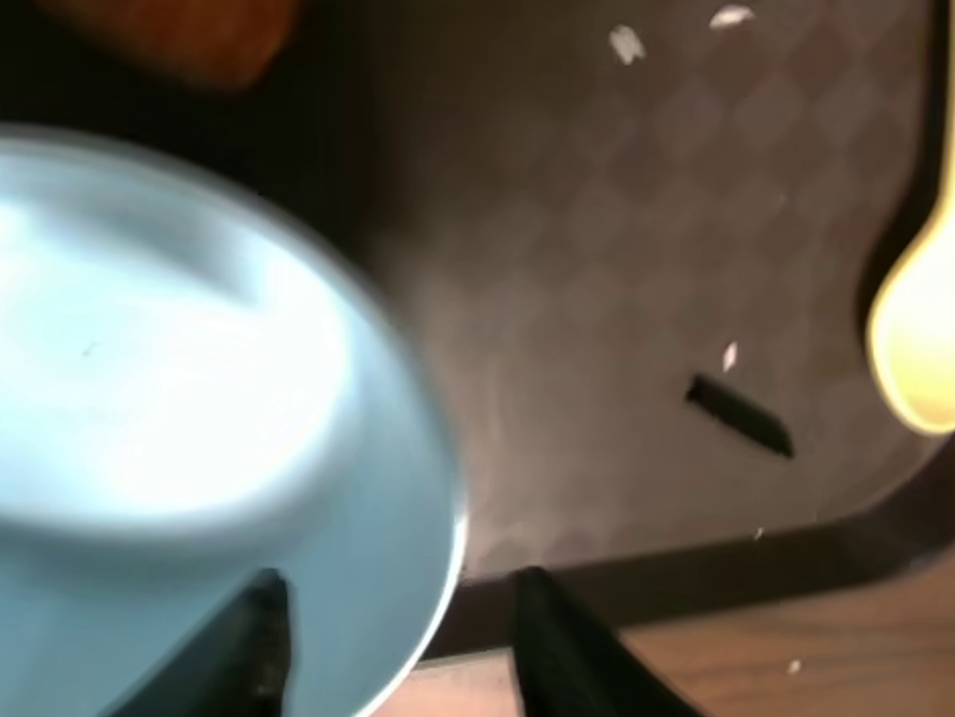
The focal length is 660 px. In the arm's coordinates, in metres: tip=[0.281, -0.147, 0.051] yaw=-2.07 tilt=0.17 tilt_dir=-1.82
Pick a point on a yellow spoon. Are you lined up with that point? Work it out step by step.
Yellow spoon: at (943, 294)
Where the gripper would land: (359, 473)
Error right in the image ~ 0.133 m
Error up in the image ~ 0.027 m
Image right, in the arm's axes = (cos(yaw), sin(yaw)) = (cos(-2.07), sin(-2.07)) = (-0.479, -0.878)
Image up, in the arm's axes = (-sin(yaw), cos(yaw)) = (0.878, -0.479)
Move = error right * image right + error up * image up = 0.133 * (-0.479, -0.878) + 0.027 * (0.878, -0.479) = (-0.040, -0.130) m
Target = tip + move = (0.281, -0.147) + (-0.040, -0.130) = (0.241, -0.277) m
Distance to move = sqrt((-0.040)**2 + (-0.130)**2) = 0.136 m
Lined up (within 0.02 m)? 0.136 >= 0.02, so no
